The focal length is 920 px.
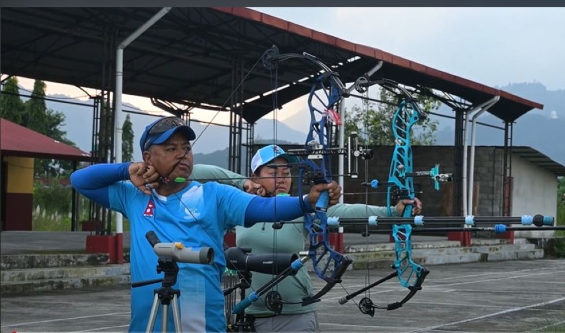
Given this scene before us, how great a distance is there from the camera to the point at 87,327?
8461 mm

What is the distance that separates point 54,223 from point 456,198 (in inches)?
533

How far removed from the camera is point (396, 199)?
206 inches

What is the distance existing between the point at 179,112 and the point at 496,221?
1604 cm

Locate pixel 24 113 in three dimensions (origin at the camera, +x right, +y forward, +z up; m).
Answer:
(-8.84, 31.62, 1.83)

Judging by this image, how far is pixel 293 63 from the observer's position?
42.5 ft

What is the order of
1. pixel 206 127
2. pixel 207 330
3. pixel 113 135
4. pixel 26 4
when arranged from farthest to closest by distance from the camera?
pixel 113 135
pixel 26 4
pixel 206 127
pixel 207 330

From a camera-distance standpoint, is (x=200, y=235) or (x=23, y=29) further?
(x=23, y=29)

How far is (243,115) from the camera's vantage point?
2109 cm

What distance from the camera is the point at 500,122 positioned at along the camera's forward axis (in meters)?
23.5

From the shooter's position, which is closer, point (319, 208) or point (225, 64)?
point (319, 208)

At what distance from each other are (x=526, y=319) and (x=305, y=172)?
19.9 ft

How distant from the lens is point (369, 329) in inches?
345

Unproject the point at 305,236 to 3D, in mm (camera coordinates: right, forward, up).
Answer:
(113, 4477, -340)

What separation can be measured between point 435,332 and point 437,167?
155 inches

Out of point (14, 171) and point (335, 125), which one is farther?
point (14, 171)

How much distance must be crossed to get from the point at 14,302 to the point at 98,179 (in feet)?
23.4

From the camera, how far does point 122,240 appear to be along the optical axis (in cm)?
1347

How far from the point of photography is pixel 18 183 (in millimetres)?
23641

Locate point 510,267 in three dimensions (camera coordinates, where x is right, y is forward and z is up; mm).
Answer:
(4575, 18562, -2024)

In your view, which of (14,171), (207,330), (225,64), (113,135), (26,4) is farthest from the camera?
(14,171)

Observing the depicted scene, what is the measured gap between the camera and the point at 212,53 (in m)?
16.3

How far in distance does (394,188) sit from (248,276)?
1351 millimetres
